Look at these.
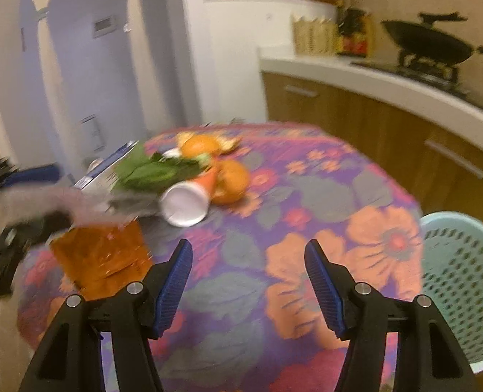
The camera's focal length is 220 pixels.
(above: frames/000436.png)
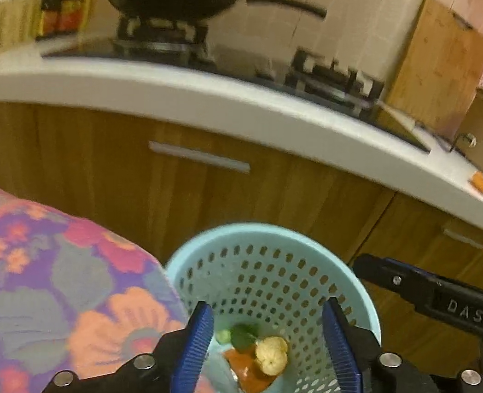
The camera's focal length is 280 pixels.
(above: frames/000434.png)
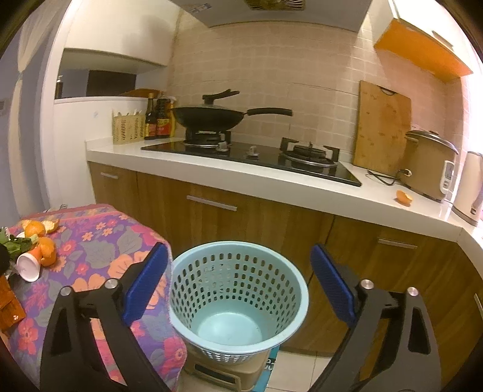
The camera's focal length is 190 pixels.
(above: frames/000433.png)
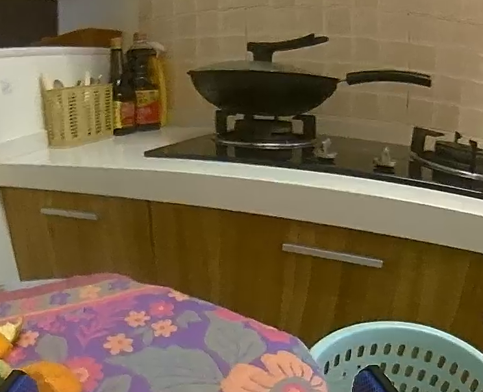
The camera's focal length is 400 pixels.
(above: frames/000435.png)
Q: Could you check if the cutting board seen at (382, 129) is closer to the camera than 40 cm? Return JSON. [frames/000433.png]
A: {"answer": false}
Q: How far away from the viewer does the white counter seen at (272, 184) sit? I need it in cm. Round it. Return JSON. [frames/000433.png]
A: {"answer_cm": 39}
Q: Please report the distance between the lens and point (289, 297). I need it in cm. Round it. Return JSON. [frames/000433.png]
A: {"answer_cm": 34}
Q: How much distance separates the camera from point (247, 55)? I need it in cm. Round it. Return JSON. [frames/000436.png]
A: {"answer_cm": 68}
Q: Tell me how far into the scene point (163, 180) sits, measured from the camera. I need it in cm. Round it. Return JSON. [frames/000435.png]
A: {"answer_cm": 60}
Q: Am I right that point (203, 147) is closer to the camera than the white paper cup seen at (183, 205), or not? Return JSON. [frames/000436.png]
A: {"answer": false}
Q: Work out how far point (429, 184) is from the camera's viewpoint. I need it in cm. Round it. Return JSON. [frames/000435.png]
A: {"answer_cm": 55}
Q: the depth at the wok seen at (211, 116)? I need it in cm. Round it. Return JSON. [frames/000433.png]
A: {"answer_cm": 62}
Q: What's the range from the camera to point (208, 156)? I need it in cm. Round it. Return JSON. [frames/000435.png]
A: {"answer_cm": 67}
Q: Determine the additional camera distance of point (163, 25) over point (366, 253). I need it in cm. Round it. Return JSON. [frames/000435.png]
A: {"answer_cm": 62}
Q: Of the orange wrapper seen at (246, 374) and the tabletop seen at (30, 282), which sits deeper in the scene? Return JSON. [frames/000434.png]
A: {"answer": "orange wrapper"}
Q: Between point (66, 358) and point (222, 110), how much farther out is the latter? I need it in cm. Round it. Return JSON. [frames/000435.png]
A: {"answer_cm": 55}
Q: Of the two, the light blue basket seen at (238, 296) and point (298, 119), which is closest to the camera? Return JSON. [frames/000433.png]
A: {"answer": "light blue basket seen at (238, 296)"}
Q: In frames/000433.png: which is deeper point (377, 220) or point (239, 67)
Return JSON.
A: {"answer": "point (239, 67)"}
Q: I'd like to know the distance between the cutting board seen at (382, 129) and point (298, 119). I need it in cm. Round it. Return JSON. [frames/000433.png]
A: {"answer_cm": 44}
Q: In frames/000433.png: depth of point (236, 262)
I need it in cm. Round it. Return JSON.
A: {"answer_cm": 44}
